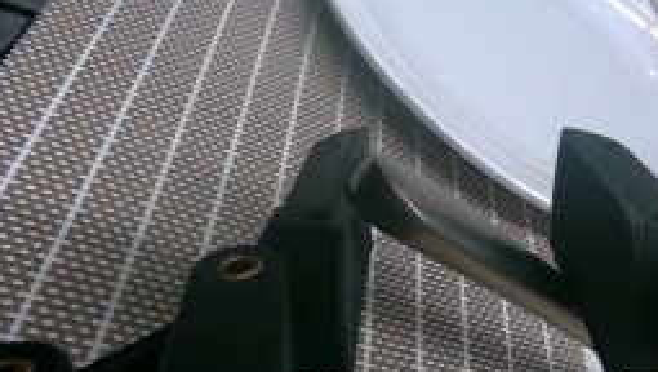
Next, the distance between pixel (109, 81) and pixel (597, 228). In centimeters, please. Reply in plain English.
My estimate is 11.5 cm.
Can you tell if pixel (543, 86) is closer to the camera than pixel (109, 81)?
no
Checking: how far is pixel (597, 228) from my camera right now in centimeters? Reply in plain English.
8.1 cm.
From the camera, how far is pixel (148, 176) in centimeters? Reply in plain English.
About 13.1 cm from the camera.
